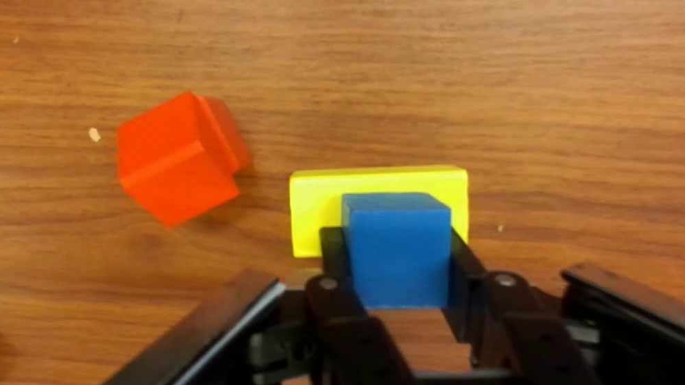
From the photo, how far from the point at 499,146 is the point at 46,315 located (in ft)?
0.660

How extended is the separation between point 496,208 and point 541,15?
72mm

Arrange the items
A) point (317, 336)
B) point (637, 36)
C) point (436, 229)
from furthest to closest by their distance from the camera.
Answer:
point (637, 36), point (436, 229), point (317, 336)

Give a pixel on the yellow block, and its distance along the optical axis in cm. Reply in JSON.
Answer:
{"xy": [313, 219], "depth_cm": 17.4}

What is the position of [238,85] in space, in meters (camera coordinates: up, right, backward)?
(0.042, -0.041, -0.196)

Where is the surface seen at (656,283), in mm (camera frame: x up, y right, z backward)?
(-35, 121, -204)

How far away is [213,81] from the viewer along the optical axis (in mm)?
196

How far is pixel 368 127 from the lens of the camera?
198 millimetres

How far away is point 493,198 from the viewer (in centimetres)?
20.1

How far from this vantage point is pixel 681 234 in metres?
0.201

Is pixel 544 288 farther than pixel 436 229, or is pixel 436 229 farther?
pixel 544 288

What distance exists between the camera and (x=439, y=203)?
6.16 inches

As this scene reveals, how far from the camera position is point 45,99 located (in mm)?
197

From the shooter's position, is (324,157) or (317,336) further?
(324,157)

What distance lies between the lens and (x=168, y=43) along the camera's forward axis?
194mm

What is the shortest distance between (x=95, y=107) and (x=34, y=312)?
0.094m

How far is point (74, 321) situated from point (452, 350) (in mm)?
161

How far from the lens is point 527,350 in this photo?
9.5 cm
